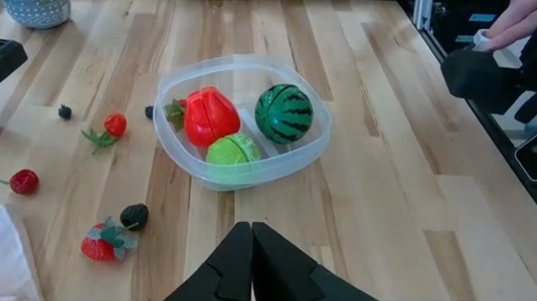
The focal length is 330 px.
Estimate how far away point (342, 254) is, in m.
0.30
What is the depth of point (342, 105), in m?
0.42
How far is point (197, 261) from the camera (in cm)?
28.6
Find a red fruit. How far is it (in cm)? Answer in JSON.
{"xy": [116, 120], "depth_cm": 36.4}
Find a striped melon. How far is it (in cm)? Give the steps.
Location: (283, 107)
Edges: (263, 93), (304, 134)
Size in the image = √((304 − 263)² + (134 − 93)²) = 58 px
True size ≈ 6.0 cm
Depth = focal length × true size / size in the image = 330 × 6.0 / 58 = 34.1 cm
